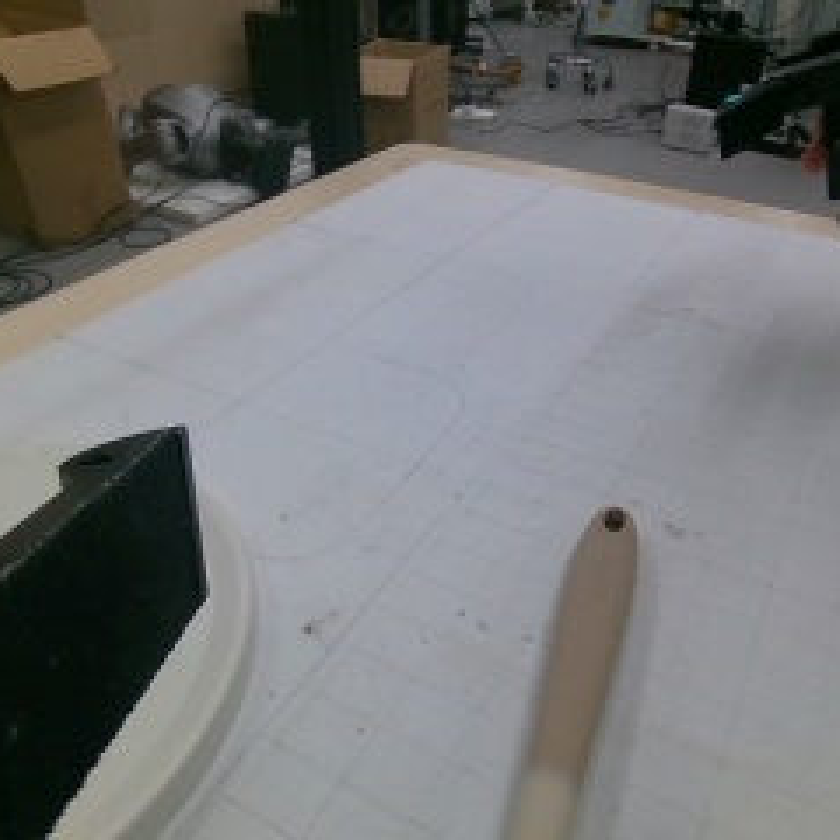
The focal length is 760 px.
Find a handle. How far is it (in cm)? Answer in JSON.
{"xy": [607, 554], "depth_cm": 27.3}
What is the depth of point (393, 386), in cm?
38.8
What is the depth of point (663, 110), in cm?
340.7
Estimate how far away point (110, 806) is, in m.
0.196
